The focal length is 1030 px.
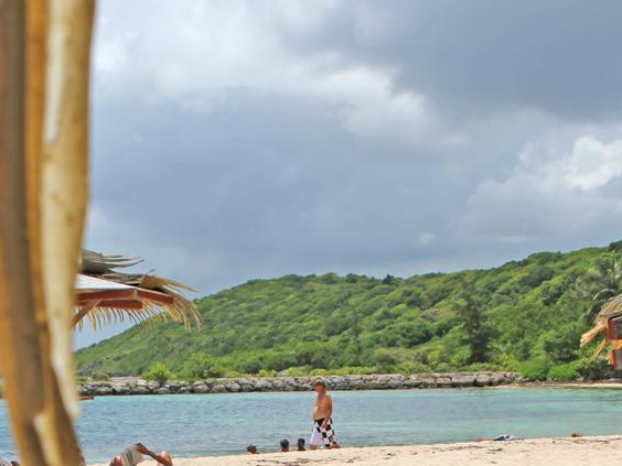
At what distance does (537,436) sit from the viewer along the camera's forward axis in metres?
25.4

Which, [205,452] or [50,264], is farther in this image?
[205,452]

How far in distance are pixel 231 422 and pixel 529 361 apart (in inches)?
1189

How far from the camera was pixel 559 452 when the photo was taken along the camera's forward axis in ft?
56.9

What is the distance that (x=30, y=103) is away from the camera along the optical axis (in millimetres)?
384

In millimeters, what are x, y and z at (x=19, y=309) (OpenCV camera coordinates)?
(-105, 28, 375)

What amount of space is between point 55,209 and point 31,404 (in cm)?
7

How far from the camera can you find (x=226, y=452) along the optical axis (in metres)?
25.9

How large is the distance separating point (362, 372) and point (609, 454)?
55.8 meters

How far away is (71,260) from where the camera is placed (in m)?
0.39

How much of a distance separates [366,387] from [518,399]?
18.0m

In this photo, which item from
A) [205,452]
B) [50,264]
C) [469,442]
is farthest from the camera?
[205,452]

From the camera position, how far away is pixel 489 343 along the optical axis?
233 ft

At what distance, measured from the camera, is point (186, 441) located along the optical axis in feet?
99.5

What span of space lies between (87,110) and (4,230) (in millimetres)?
54

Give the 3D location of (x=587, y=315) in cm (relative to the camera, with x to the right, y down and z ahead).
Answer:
(1402, 420, 5153)

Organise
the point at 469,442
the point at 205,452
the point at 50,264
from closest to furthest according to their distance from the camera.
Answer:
the point at 50,264 → the point at 469,442 → the point at 205,452

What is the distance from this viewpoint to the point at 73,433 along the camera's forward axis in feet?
1.22

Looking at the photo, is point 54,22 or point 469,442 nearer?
point 54,22

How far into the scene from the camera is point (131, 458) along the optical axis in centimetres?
1167

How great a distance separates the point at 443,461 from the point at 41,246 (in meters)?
16.0

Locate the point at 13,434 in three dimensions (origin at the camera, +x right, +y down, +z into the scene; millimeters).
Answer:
(-100, 68, 348)
